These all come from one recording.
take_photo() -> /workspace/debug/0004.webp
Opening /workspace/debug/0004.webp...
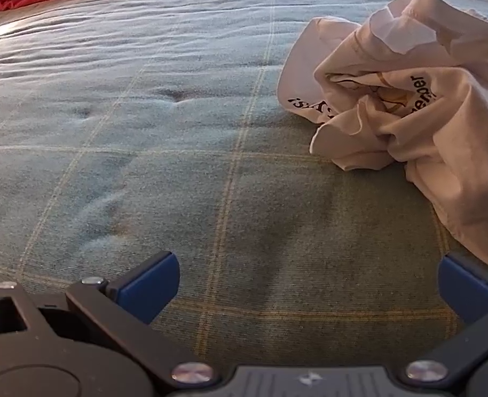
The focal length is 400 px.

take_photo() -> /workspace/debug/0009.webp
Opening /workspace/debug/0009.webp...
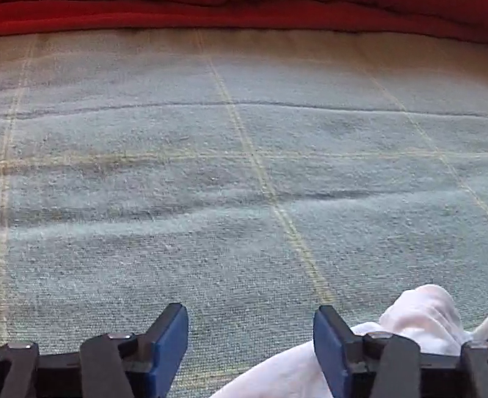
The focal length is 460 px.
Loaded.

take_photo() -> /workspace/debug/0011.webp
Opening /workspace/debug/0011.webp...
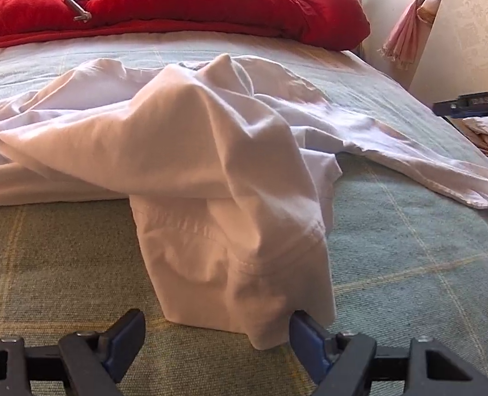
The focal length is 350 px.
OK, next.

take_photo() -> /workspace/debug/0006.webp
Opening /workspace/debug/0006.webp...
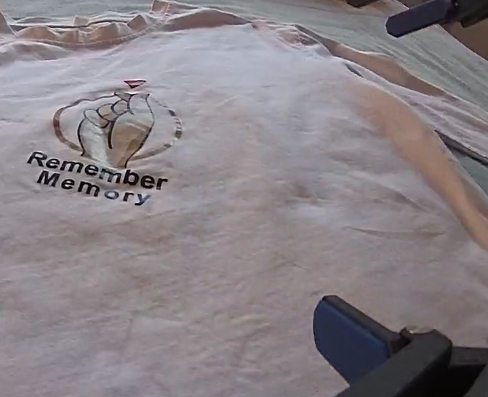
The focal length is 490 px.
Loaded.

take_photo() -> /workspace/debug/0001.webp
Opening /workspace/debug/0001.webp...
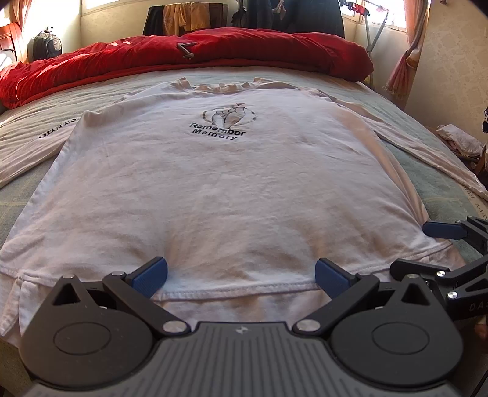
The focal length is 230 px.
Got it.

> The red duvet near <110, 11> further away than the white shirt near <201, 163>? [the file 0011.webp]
Yes.
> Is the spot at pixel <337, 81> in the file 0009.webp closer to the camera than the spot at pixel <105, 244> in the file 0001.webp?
No.
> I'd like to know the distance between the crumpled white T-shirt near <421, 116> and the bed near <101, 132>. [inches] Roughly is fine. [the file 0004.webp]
Approx. 12 inches.
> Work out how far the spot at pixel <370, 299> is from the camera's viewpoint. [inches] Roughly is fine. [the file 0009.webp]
Approx. 9 inches.
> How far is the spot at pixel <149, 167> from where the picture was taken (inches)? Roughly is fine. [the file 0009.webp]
Approx. 11 inches.
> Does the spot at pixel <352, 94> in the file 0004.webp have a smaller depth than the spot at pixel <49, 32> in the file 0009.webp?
Yes.
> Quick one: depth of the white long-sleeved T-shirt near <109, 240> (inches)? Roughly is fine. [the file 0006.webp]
Approx. 8 inches.
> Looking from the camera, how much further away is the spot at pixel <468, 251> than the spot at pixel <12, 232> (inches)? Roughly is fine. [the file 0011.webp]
Approx. 4 inches.
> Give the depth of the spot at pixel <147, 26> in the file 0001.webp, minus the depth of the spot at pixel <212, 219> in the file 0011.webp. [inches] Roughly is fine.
43 inches.
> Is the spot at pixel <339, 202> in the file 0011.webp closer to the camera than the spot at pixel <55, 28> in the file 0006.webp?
Yes.
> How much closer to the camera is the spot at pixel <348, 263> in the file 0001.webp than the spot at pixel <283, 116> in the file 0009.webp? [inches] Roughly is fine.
7 inches.
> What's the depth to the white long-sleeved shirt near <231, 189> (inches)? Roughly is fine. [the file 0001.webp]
Approx. 8 inches.
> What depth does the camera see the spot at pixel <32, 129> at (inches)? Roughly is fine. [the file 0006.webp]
Approx. 10 inches.
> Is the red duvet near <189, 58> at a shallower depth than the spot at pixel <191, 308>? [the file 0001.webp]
No.
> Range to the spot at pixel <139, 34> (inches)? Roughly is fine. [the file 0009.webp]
Approx. 16 inches.
